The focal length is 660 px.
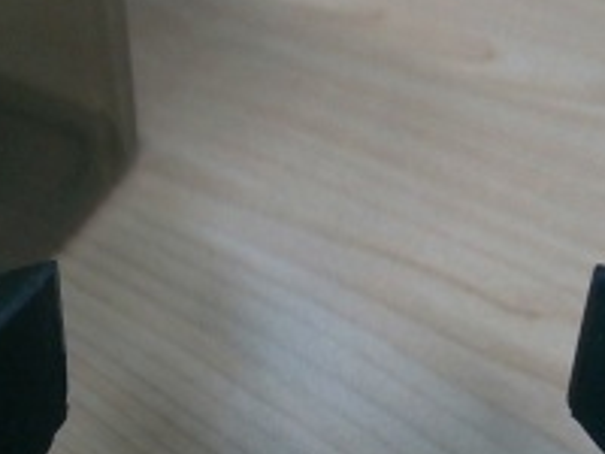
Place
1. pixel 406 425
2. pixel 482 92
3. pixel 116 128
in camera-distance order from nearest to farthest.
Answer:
1. pixel 406 425
2. pixel 116 128
3. pixel 482 92

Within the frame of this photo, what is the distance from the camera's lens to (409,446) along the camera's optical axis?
0.460ft

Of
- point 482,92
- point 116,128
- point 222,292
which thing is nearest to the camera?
point 222,292

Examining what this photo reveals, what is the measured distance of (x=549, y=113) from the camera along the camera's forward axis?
8.32 inches

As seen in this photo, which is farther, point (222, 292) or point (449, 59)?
point (449, 59)

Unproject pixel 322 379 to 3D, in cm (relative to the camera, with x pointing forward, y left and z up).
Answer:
(15.0, -0.4, -3.5)

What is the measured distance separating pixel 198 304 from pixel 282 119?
0.07 meters

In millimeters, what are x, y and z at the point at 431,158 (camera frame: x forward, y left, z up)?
(197, -37, 20)

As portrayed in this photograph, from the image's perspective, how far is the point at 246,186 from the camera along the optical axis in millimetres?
189

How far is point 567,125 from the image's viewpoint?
8.18 inches

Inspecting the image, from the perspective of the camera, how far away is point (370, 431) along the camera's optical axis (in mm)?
142

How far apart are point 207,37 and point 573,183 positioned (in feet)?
0.43

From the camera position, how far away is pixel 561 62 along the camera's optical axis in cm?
22.9

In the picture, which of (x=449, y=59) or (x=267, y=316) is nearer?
(x=267, y=316)

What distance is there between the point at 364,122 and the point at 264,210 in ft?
0.15

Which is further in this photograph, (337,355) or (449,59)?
(449,59)

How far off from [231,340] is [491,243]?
74 mm

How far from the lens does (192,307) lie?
0.16m

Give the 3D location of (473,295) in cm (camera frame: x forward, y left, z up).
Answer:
(16.6, -4.2, -1.7)

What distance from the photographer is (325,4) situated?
0.821 feet

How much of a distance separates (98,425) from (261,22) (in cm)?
15.8

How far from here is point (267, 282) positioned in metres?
0.17
